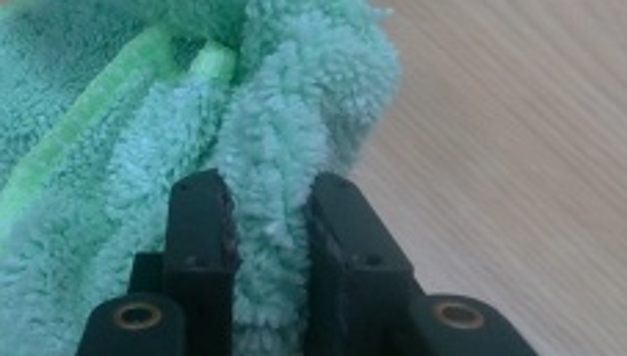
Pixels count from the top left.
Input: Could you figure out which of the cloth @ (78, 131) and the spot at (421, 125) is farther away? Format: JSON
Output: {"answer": "spot at (421, 125)"}
